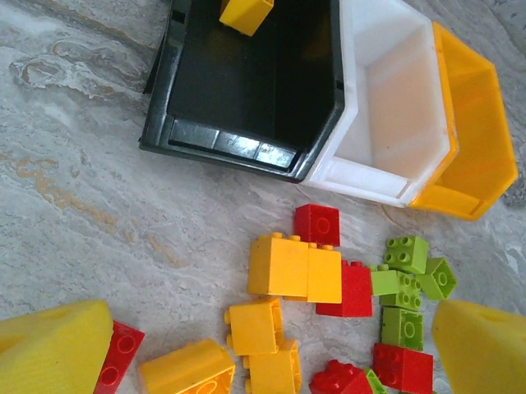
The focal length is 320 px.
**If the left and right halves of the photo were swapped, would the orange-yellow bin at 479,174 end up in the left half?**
Yes

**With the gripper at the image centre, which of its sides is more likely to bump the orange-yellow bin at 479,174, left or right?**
Right

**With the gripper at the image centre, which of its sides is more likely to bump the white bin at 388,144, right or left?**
Right

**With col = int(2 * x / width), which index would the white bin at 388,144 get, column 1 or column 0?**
Column 1

